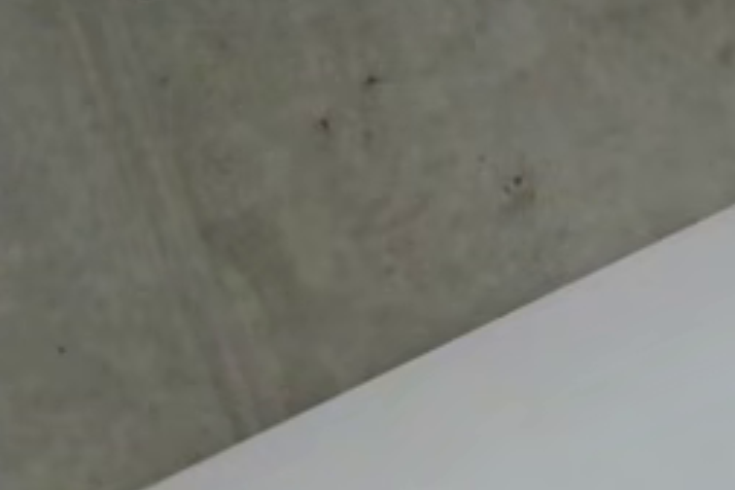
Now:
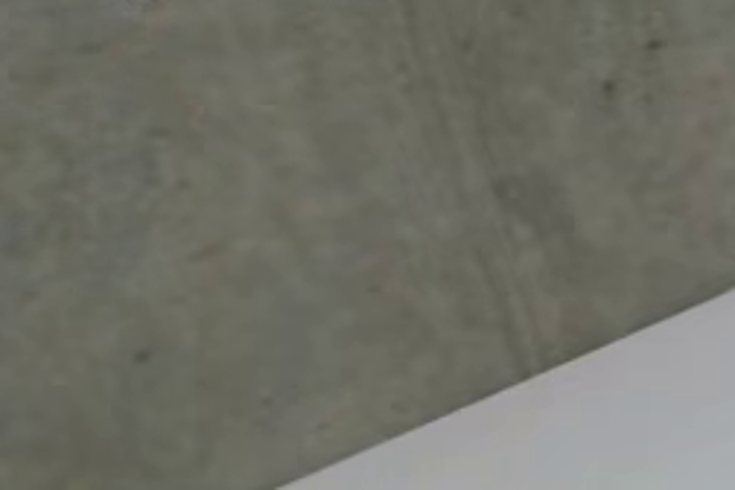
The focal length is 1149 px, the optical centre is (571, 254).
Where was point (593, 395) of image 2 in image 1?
[314, 450]
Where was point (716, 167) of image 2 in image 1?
[443, 207]
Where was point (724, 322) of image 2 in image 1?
[455, 366]
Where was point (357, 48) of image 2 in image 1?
[34, 81]
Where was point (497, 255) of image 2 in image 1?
[206, 306]
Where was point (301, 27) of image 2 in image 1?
out of view
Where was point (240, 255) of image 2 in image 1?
out of view
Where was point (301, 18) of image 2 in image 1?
out of view
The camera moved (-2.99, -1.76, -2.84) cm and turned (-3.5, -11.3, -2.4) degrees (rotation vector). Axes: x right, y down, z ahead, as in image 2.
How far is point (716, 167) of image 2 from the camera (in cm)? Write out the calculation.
In image 1: (443, 207)
Lens distortion: small
Corrected for the turn = (443, 207) rotated by (3.5, 11.3, 2.4) degrees = (674, 136)
Parallax in x = 674 - 716 = -42 px
Pixels from centre = 674 - 571 = 103 px
Depth = (focal length * move right - pixels from centre * move ahead) / parallax = (1149 * (-2.99) - 103 * (-2.84)) / (-42) = (-3435.51 - (-292.52)) / (-42) = -3142.99 / (-42) = 74.8 cm
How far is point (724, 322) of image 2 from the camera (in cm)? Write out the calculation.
In image 1: (455, 366)
Lens distortion: small
Corrected for the turn = (455, 366) rotated by (3.5, 11.3, 2.4) degrees = (679, 295)
Parallax in x = 679 - 724 = -45 px
Pixels from centre = 679 - 571 = 108 px
Depth = (focal length * move right - pixels from centre * move ahead) / parallax = (1149 * (-2.99) - 108 * (-2.84)) / (-45) = (-3435.51 - (-306.72)) / (-45) = -3128.79 / (-45) = 69.5 cm
